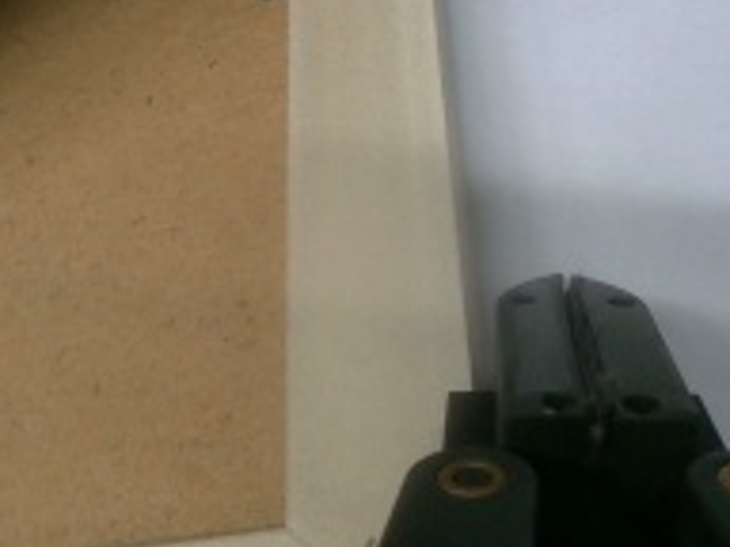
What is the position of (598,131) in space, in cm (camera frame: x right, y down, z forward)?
(3.8, -2.3, 13.2)

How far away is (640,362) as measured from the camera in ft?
0.265

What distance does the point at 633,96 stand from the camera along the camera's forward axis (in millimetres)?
133

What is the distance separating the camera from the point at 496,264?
0.112 metres

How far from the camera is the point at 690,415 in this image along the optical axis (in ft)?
0.239

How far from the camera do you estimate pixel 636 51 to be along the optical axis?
137 mm

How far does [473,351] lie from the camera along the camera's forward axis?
0.103 meters

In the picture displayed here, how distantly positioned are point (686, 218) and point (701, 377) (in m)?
0.026

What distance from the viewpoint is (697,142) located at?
0.126m

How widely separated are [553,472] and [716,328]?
5.0 cm

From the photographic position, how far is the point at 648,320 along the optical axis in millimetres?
89

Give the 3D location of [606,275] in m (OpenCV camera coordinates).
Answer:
(0.036, 0.000, 0.120)

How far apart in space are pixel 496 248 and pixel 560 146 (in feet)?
0.093

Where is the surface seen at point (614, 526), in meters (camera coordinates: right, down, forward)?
(0.023, 0.024, 0.074)

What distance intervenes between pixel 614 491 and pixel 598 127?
75mm

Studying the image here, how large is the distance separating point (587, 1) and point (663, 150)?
34mm

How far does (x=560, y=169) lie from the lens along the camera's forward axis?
0.428 feet

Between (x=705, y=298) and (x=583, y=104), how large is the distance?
4.0cm
